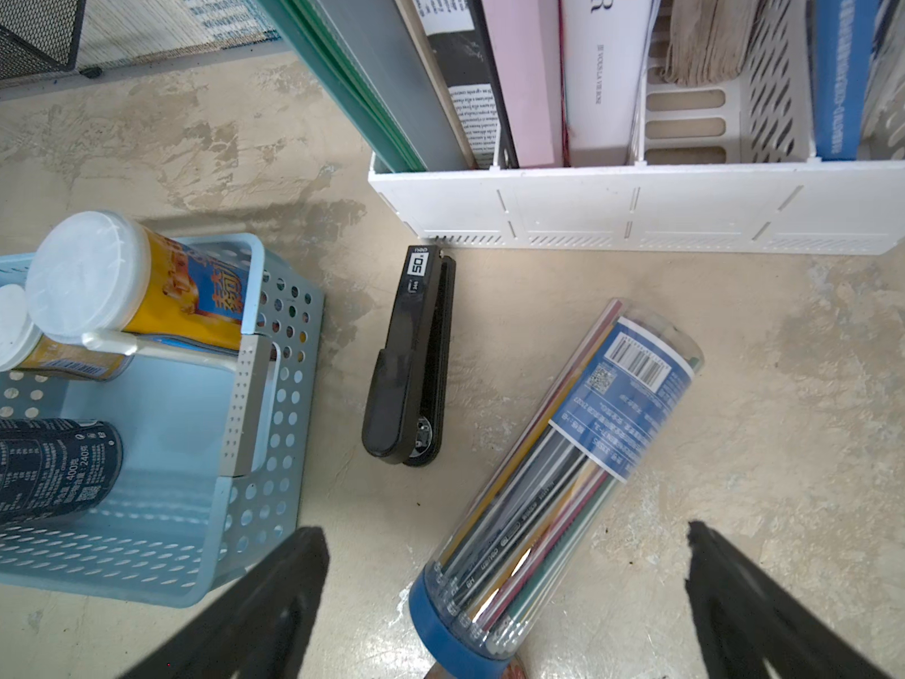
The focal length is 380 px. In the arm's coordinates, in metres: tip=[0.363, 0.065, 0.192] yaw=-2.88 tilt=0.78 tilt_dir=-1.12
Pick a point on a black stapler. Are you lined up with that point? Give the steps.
Black stapler: at (406, 394)
Going straight down, the gripper lands at: (548, 504)
Gap right in the picture ≈ -0.088 m
Gap up in the picture ≈ 0.059 m
Picture right, in the arm's axes = (cos(yaw), sin(yaw)) = (cos(-2.88), sin(-2.88)) = (-0.966, -0.259)
Picture up, in the arm's axes = (-sin(yaw), cos(yaw)) = (0.259, -0.966)
Move = gap right × picture right + gap up × picture up = -0.088 × (-0.966, -0.259) + 0.059 × (0.259, -0.966) = (0.100, -0.034) m
Target = tip + move = (0.363, 0.065) + (0.100, -0.034) = (0.463, 0.031) m
Length of the move = √(0.100² + (-0.034)²) = 0.106 m
Lined up (within 0.02 m)? 0.106 ≥ 0.02, so no
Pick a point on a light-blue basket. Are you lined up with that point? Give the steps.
Light-blue basket: at (184, 527)
Going straight down, the gripper lands at: (548, 504)
Gap right in the picture ≈ -0.302 m
Gap up in the picture ≈ -0.029 m
Picture right, in the arm's axes = (cos(yaw), sin(yaw)) = (cos(-2.88), sin(-2.88)) = (-0.966, -0.259)
Picture up, in the arm's axes = (-sin(yaw), cos(yaw)) = (0.259, -0.966)
Move = gap right × picture right + gap up × picture up = -0.302 × (-0.966, -0.259) + (-0.029) × (0.259, -0.966) = (0.284, 0.106) m
Target = tip + move = (0.363, 0.065) + (0.284, 0.106) = (0.647, 0.171) m
Length of the move = √(0.284² + 0.106²) = 0.303 m
Lined up (within 0.02 m)? 0.303 ≥ 0.02, so no
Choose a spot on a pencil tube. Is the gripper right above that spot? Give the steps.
Pencil tube: at (486, 585)
Going straight down, the gripper lands at: (548, 504)
Gap right in the picture ≈ -0.035 m
Gap up in the picture ≈ -0.039 m
Picture right, in the arm's axes = (cos(yaw), sin(yaw)) = (cos(-2.88), sin(-2.88)) = (-0.966, -0.259)
Picture up, in the arm's axes = (-sin(yaw), cos(yaw)) = (0.259, -0.966)
Move = gap right × picture right + gap up × picture up = -0.035 × (-0.966, -0.259) + (-0.039) × (0.259, -0.966) = (0.024, 0.047) m
Target = tip + move = (0.363, 0.065) + (0.024, 0.047) = (0.387, 0.112) m
Length of the move = √(0.024² + 0.047²) = 0.053 m
Lined up (within 0.02 m)? 0.053 ≥ 0.02, so no
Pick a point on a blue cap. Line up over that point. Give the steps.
Blue cap: at (456, 656)
Going straight down, the gripper lands at: (548, 504)
Gap right in the picture ≈ -0.048 m
Gap up in the picture ≈ -0.067 m
Picture right, in the arm's axes = (cos(yaw), sin(yaw)) = (cos(-2.88), sin(-2.88)) = (-0.966, -0.259)
Picture up, in the arm's axes = (-sin(yaw), cos(yaw)) = (0.259, -0.966)
Move = gap right × picture right + gap up × picture up = -0.048 × (-0.966, -0.259) + (-0.067) × (0.259, -0.966) = (0.029, 0.077) m
Target = tip + move = (0.363, 0.065) + (0.029, 0.077) = (0.392, 0.142) m
Length of the move = √(0.029² + 0.077²) = 0.082 m
Lined up to begin with (within 0.02 m)? 0.082 ≥ 0.02, so no
